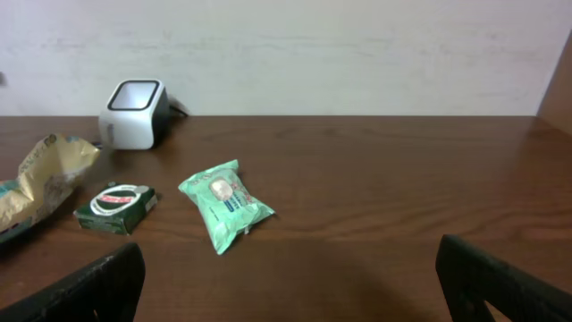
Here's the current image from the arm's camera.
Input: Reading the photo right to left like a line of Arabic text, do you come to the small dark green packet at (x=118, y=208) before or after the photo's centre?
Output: after
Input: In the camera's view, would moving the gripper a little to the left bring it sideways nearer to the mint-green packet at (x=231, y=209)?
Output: yes
